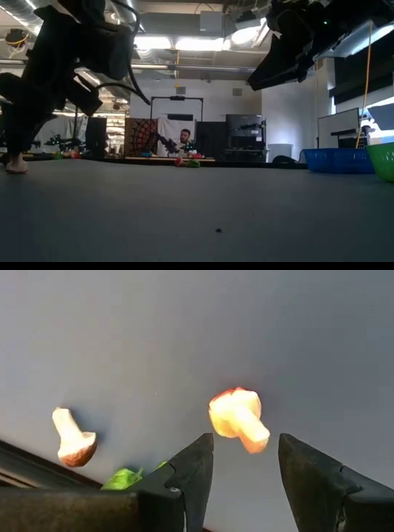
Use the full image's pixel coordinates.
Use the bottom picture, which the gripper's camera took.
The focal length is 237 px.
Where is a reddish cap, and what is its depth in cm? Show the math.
Location: (236, 418)
Edges: (229, 389), (247, 452)
Span in the image = sqrt((247 - 229)^2 + (452 - 389)^2) = 66 px
Actual span: about 3.5 cm
Distance from the camera = focal length * actual span / span in the image = 237 * 3.5 / 66 = 12.6 cm
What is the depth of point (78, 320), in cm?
11.9
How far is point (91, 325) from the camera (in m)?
0.119
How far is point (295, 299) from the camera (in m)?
0.098
